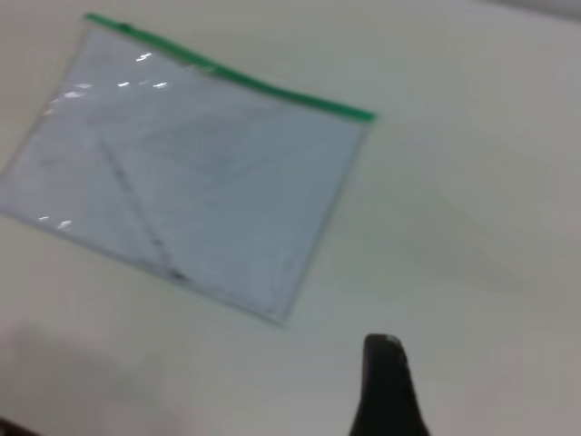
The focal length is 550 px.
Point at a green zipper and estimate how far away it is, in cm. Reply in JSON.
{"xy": [170, 47], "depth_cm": 59.3}
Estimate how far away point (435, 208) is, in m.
0.50
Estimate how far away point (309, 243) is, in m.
0.49
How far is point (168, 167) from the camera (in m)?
0.53
